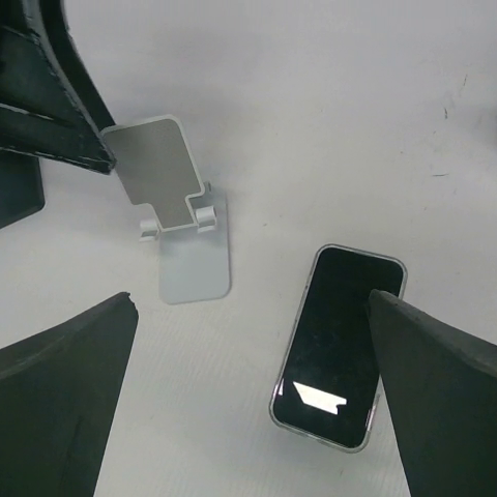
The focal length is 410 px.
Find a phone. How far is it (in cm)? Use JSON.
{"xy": [327, 387], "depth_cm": 29.9}
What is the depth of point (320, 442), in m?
0.29
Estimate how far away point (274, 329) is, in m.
0.33
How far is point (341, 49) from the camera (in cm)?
43.3
